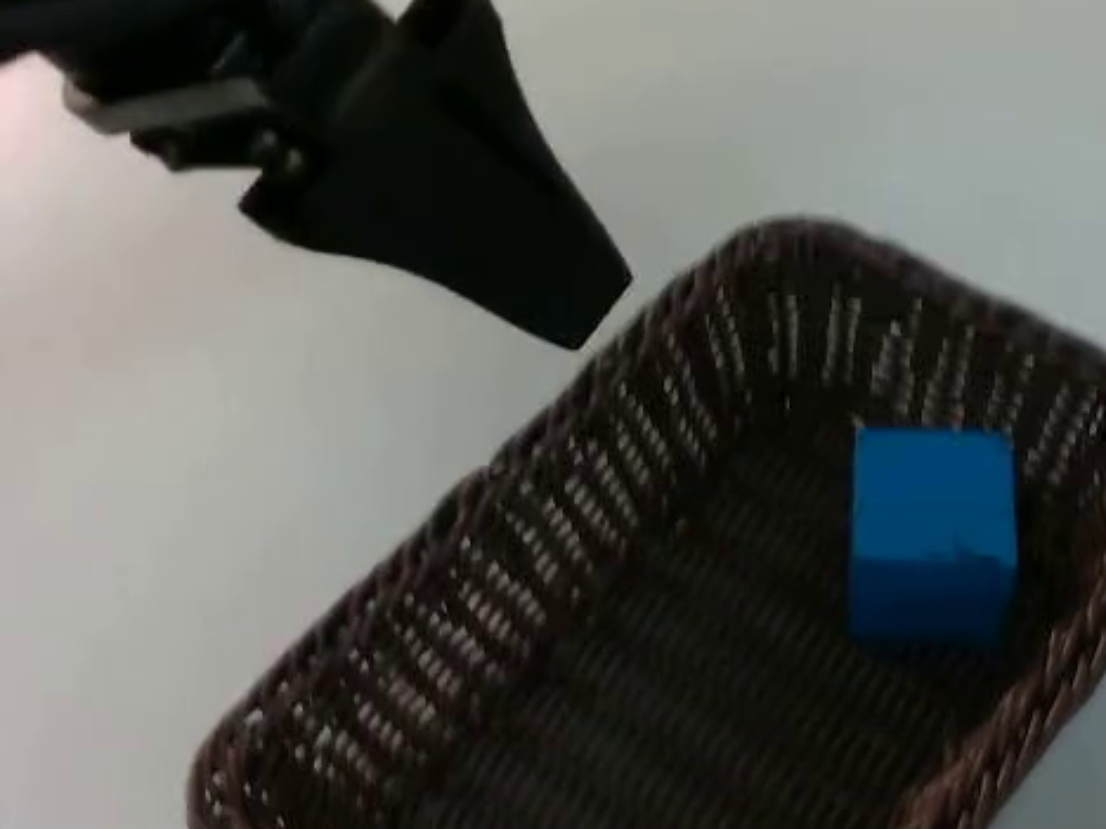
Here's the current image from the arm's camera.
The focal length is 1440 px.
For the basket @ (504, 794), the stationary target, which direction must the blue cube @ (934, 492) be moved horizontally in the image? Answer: left
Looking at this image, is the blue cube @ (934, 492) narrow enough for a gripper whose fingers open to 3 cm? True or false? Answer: False
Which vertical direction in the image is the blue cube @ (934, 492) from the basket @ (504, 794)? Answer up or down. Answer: up
